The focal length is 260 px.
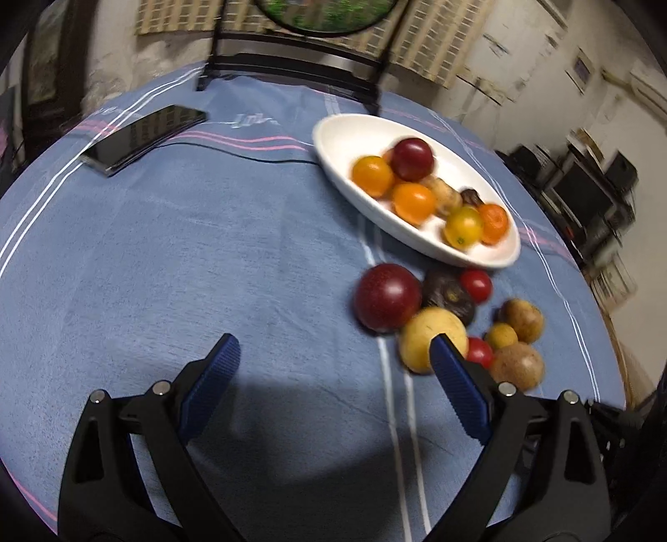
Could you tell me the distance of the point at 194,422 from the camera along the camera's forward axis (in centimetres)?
6.2

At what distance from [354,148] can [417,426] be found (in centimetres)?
28.1

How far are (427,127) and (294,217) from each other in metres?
0.46

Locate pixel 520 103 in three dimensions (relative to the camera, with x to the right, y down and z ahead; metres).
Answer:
(1.055, -0.907, 0.928)

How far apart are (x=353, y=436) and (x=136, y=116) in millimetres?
392

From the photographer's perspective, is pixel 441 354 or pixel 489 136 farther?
pixel 489 136

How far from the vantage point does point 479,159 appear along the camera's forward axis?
456 millimetres

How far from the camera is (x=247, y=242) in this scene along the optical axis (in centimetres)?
15.9

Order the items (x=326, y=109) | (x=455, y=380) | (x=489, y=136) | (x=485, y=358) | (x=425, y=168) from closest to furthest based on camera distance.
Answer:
(x=455, y=380) < (x=485, y=358) < (x=425, y=168) < (x=326, y=109) < (x=489, y=136)

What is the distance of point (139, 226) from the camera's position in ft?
0.45

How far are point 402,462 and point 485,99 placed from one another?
4.905 ft

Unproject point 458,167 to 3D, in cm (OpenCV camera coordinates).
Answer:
(18.3, -14.1, 32.3)

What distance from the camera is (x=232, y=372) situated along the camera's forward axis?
0.10 metres

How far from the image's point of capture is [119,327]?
97 millimetres

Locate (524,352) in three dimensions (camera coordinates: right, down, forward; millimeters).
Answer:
(119, 54, 120)

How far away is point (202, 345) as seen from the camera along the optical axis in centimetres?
11.0

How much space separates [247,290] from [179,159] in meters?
0.15

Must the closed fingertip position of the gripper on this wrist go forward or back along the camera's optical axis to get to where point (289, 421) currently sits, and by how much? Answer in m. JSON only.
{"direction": "back", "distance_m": 0.029}

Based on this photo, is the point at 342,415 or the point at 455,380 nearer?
the point at 455,380

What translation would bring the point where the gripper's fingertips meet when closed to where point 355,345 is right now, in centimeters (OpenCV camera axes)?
(1.3, 1.1, 0.8)

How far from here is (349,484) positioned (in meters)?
0.09

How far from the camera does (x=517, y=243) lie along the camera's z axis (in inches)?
8.79

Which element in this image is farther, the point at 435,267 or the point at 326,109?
the point at 326,109

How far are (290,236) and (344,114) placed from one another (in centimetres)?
19.8

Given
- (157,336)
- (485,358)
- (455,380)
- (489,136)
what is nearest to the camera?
(455,380)

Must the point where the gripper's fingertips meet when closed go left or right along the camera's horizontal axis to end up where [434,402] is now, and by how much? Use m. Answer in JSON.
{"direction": "right", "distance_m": 0.060}

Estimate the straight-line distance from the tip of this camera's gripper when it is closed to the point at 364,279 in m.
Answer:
0.03
